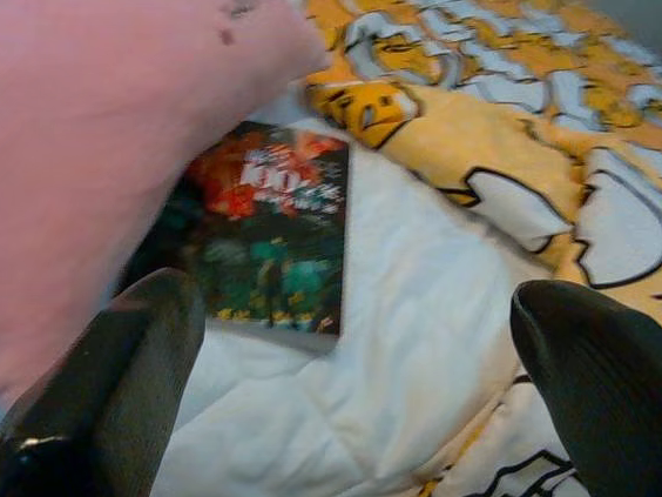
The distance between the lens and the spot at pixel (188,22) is 0.291 metres.
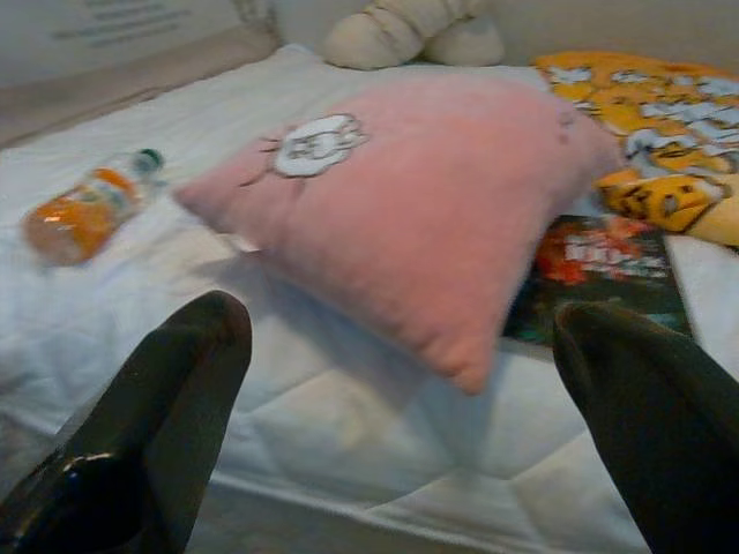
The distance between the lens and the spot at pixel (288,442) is 0.305 metres.
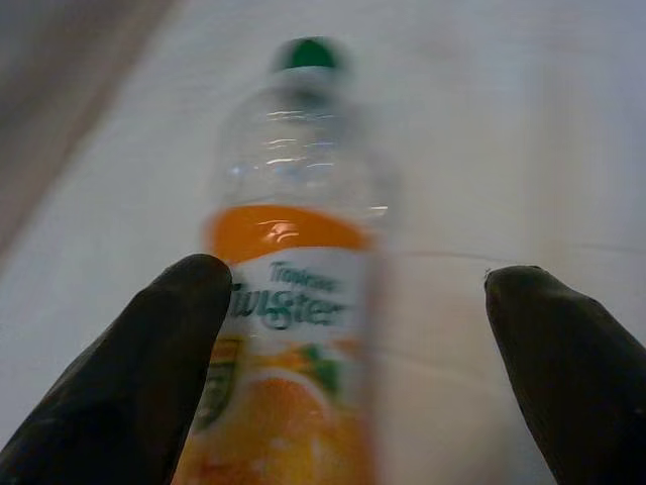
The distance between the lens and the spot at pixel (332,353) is 0.099 metres.
